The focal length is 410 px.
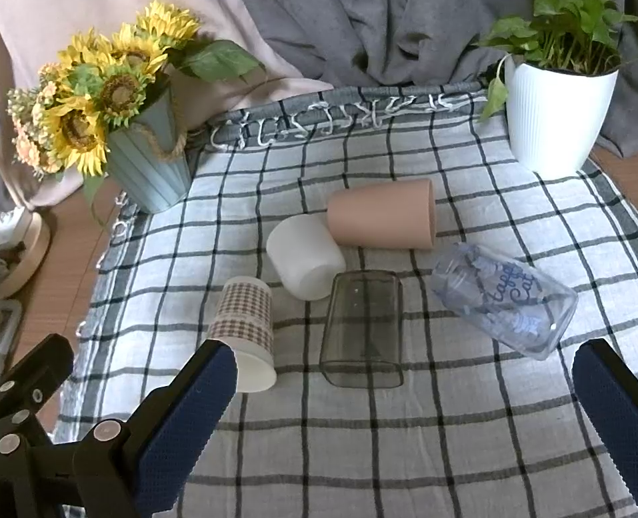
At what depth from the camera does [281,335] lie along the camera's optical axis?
1.320 ft

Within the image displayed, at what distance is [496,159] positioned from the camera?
49.0 cm

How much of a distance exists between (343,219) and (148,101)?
29.1 centimetres

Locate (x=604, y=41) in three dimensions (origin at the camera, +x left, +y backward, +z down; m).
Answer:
(-0.275, -0.293, -0.217)

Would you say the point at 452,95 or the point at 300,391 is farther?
the point at 452,95

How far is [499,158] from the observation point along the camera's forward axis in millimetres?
491

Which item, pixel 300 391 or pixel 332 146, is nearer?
pixel 300 391

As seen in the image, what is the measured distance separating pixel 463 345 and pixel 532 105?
0.895 feet

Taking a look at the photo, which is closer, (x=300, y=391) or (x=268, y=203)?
(x=300, y=391)

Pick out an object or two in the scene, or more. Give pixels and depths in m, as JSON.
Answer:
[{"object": "checked cloth", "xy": [398, 466], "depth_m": 0.296}]

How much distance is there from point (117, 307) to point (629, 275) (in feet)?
1.934

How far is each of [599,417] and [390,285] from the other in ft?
1.069

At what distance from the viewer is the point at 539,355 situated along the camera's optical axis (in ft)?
0.964

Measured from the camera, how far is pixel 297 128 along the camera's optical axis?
0.611 meters

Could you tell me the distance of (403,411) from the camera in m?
0.325

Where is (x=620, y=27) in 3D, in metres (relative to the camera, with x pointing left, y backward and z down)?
(-0.371, -0.356, -0.297)

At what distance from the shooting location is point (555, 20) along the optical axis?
33.1 centimetres

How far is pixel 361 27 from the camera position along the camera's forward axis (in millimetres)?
503
